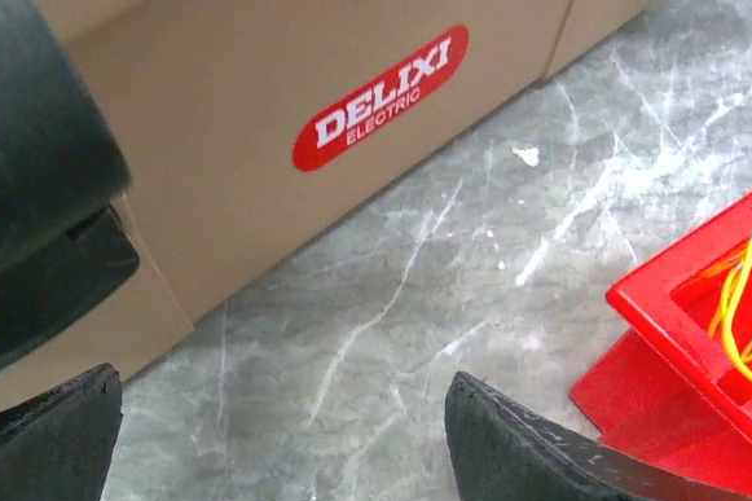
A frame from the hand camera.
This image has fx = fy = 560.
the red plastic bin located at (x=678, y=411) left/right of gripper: Right
